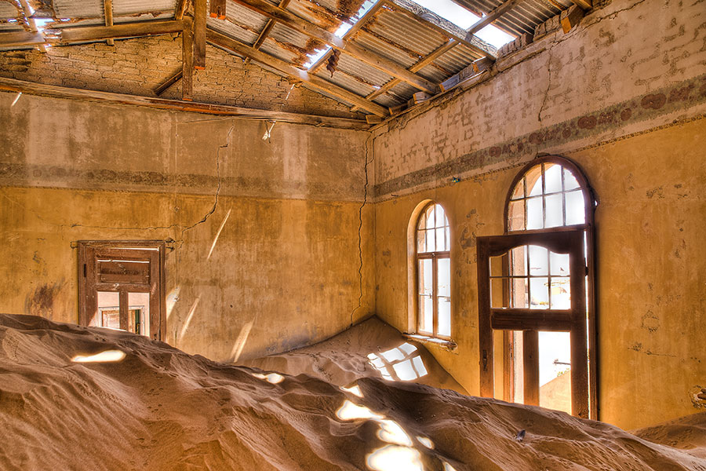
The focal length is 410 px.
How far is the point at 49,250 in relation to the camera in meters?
6.52

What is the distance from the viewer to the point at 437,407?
279 cm

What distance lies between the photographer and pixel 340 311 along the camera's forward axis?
27.3 feet

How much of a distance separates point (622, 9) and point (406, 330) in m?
5.62

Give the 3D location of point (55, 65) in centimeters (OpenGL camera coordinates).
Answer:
(-492, 281, -674)

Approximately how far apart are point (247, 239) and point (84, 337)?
15.6 feet

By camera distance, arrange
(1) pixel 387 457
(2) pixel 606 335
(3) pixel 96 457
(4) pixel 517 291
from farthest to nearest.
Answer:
1. (4) pixel 517 291
2. (2) pixel 606 335
3. (1) pixel 387 457
4. (3) pixel 96 457

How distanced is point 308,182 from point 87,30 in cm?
436

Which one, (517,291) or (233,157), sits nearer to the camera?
(517,291)

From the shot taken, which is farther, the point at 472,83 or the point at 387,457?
the point at 472,83

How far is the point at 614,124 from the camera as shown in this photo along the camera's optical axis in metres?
4.43

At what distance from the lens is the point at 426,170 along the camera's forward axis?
7.25 m

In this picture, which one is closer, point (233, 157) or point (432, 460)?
point (432, 460)

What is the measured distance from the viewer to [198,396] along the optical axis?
222cm

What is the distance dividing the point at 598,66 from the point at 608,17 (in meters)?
0.51

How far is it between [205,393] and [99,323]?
230 inches

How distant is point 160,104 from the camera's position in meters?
7.23

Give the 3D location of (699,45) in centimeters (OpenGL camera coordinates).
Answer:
(318, 174, -375)

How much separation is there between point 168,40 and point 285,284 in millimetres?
4917

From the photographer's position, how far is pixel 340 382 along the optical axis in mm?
6328

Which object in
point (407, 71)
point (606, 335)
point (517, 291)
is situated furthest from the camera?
point (407, 71)

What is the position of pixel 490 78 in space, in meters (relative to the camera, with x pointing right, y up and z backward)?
(2.02, 2.29, -5.97)

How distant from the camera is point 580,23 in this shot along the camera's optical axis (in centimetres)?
477
